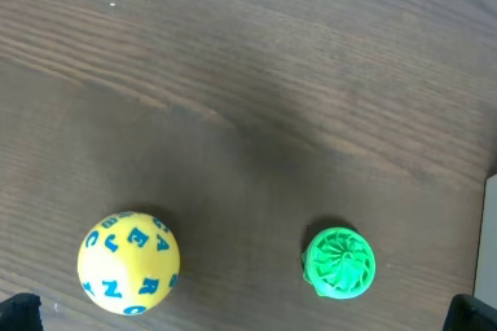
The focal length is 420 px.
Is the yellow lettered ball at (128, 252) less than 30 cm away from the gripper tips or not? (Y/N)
Y

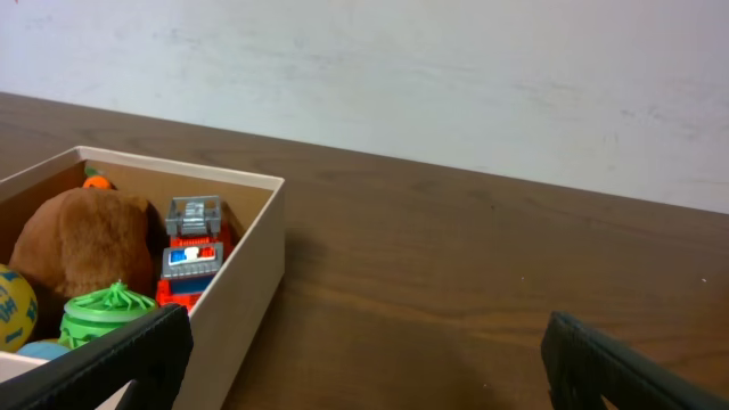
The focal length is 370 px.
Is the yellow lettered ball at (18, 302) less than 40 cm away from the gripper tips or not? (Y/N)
Y

